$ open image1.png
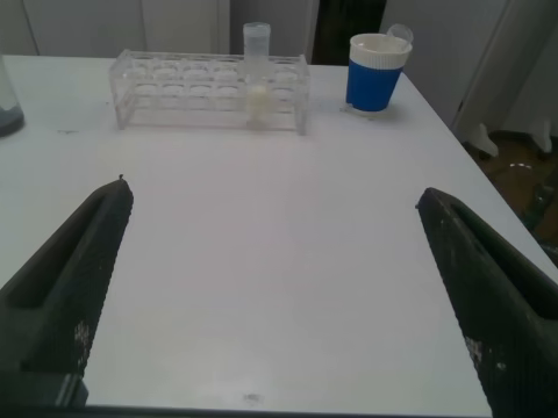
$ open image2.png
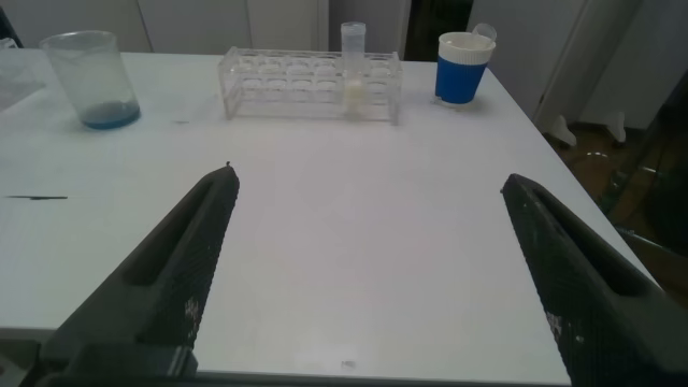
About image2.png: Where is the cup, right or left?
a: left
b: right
a
